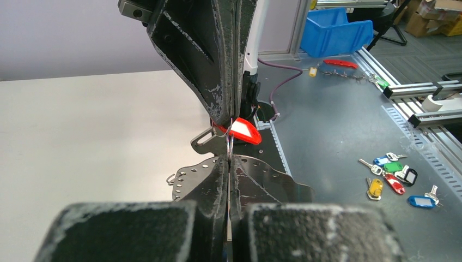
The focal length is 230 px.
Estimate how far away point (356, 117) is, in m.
0.643
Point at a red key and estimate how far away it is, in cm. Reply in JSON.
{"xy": [391, 180], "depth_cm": 50.9}
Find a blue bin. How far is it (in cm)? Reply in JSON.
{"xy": [334, 36], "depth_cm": 78.8}
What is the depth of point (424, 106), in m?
0.670
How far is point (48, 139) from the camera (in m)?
0.572
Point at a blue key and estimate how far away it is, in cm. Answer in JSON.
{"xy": [382, 160], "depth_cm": 54.2}
